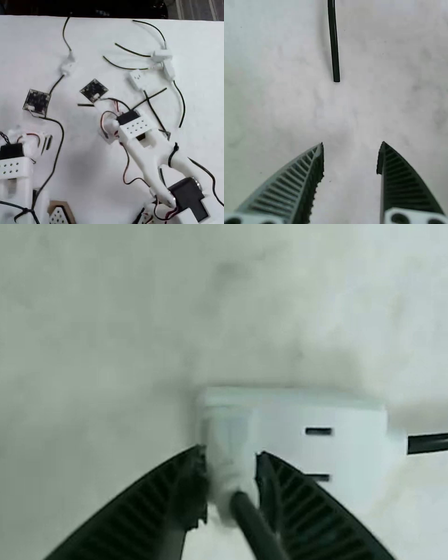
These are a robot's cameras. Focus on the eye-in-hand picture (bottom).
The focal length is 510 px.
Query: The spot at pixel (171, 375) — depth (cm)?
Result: About 13.6 centimeters.
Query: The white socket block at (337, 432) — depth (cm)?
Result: About 13.5 centimeters.
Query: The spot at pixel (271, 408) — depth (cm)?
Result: About 13.4 centimeters.
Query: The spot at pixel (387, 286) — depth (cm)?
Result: About 13.4 centimeters.
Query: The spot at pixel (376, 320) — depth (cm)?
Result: About 13.5 centimeters.
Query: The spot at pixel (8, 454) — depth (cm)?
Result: About 13.7 centimeters.
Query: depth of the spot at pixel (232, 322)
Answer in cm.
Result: About 13.4 centimeters.
